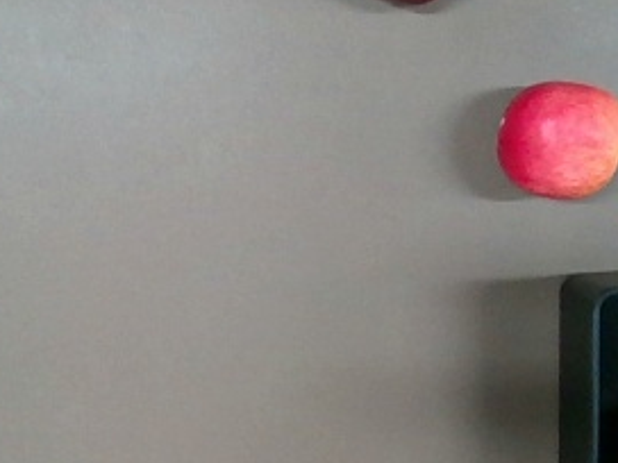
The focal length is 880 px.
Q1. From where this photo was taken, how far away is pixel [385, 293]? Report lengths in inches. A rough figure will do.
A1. 25

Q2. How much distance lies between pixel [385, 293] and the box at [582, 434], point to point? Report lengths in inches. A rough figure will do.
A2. 6

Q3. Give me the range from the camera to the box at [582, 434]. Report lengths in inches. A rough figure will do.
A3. 22

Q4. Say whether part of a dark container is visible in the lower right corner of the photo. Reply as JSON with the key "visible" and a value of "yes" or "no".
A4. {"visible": "yes"}

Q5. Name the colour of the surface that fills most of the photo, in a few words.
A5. Grey

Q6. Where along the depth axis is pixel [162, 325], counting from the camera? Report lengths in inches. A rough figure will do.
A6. 25

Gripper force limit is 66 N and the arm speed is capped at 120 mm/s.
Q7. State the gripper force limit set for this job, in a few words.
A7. 66 N

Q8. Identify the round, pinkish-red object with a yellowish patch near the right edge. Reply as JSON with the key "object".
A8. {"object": "apple"}

